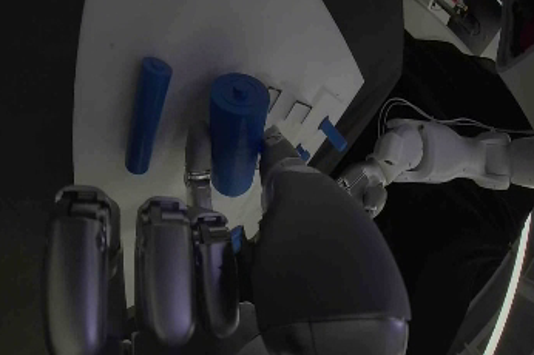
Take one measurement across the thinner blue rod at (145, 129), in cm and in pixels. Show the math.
Real span: about 5.0 cm
Edges: (138, 172), (157, 58)
Span in the image = sqrt((157 - 138)^2 + (172 - 58)^2) = 116 px
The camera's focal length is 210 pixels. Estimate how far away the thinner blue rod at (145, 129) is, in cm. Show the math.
Depth = focal length * real span / span in the image = 210 * 5.0 / 116 = 9.1 cm
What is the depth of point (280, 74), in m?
0.16
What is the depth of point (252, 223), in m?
0.43
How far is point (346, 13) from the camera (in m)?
0.16
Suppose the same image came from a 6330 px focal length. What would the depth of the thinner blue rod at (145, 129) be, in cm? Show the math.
Depth = focal length * real span / span in the image = 6330 * 5.0 / 116 = 272.8 cm
